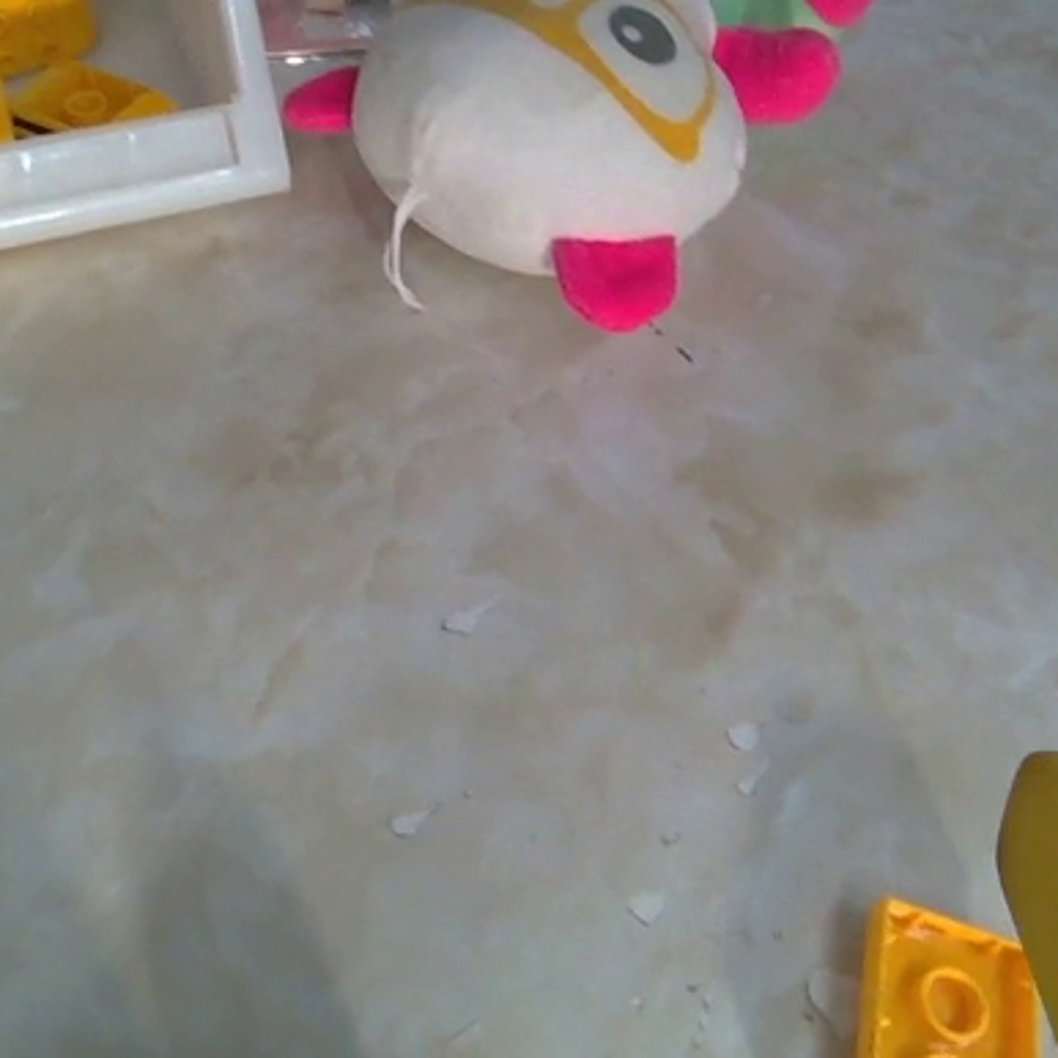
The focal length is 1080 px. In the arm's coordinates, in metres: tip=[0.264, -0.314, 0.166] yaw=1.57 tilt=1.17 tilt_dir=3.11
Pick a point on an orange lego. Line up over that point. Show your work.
Orange lego: pixel (946, 990)
Where the gripper would land: below the image
Gap right in the image ~ 0.109 m
Gap up in the image ~ 0.017 m
Image right, in the arm's axes = (cos(yaw), sin(yaw)) = (cos(1.57), sin(1.57)) = (0.001, 1.000)
Image up, in the arm's axes = (-sin(yaw), cos(yaw)) = (-1.000, 0.001)
Move = gap right * image right + gap up * image up = 0.109 * (0.001, 1.000) + 0.017 * (-1.000, 0.001) = (-0.017, 0.109) m
Target = tip + move = (0.264, -0.314) + (-0.017, 0.109) = (0.247, -0.205) m
Length of the move = sqrt((-0.017)**2 + 0.109**2) = 0.110 m
Lined up before moving (within 0.02 m)? 0.110 >= 0.02, so no
